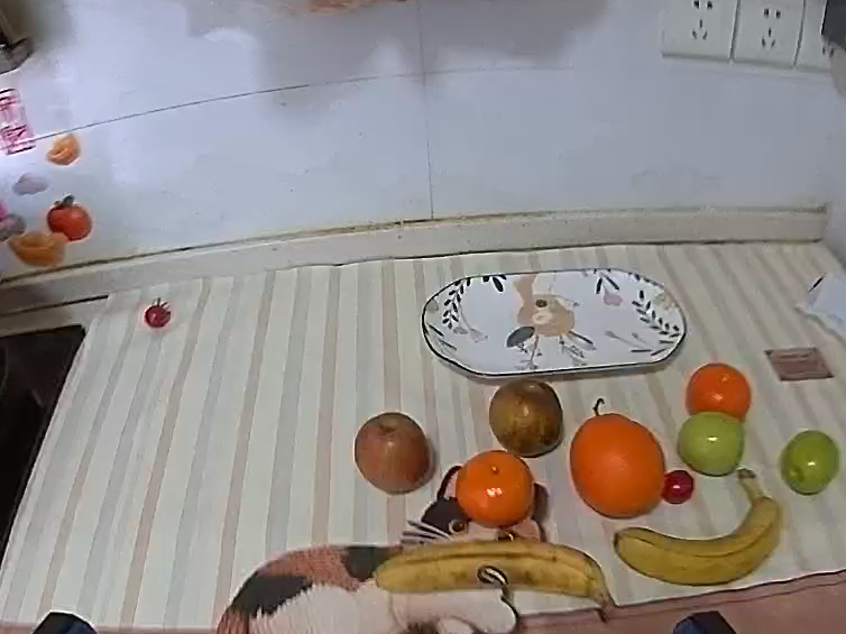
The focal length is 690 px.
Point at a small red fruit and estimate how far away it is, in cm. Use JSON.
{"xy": [679, 487], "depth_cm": 55.8}
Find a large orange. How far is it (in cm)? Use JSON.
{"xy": [617, 465], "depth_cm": 53.0}
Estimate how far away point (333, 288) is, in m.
0.809
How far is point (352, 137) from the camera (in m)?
0.729
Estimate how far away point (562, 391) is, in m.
0.664
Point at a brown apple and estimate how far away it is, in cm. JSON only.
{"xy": [391, 451], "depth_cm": 57.4}
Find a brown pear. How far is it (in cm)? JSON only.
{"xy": [525, 417], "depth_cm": 58.8}
